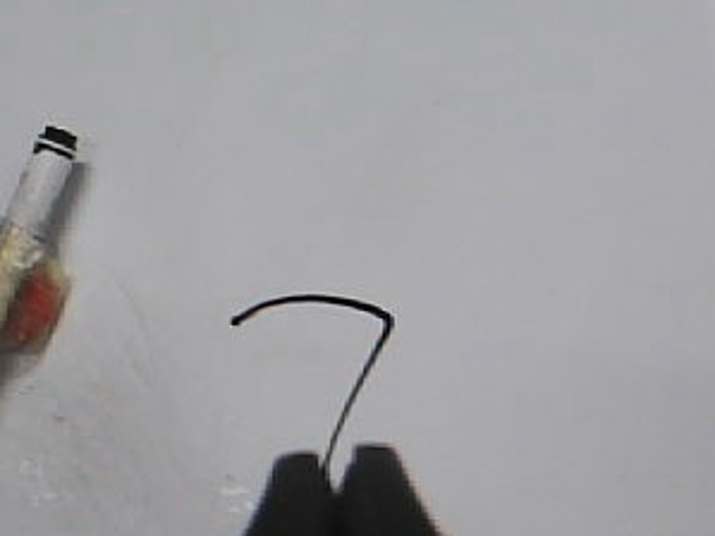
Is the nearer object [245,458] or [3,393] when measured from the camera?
[245,458]

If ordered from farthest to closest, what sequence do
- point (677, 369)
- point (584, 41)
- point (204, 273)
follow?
1. point (204, 273)
2. point (584, 41)
3. point (677, 369)

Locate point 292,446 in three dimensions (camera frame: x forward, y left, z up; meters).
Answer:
(0.388, 0.021, -0.059)

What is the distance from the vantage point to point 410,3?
0.405m

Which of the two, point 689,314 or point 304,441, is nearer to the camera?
point 689,314

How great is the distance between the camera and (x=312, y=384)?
389 mm

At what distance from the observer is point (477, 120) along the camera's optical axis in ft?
1.264

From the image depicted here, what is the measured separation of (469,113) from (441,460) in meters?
0.113

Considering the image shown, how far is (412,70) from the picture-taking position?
15.71 inches

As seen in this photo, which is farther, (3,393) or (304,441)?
(3,393)

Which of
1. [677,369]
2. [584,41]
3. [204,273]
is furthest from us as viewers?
[204,273]

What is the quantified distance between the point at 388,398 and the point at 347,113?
101mm

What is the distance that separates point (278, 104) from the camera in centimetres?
41.9

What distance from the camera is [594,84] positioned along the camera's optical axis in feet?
1.216

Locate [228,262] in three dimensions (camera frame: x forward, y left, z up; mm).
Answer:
(414, 46, 2)

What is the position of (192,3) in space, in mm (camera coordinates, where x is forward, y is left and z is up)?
(445, 63, 102)

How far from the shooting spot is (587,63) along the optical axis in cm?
37.3

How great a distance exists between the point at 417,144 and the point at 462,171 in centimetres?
1.9

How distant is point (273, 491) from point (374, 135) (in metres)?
0.306

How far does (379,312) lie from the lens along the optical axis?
0.384 m

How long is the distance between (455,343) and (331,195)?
2.76 inches

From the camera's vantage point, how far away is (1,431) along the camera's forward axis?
440 mm

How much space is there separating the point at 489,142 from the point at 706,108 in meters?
0.068
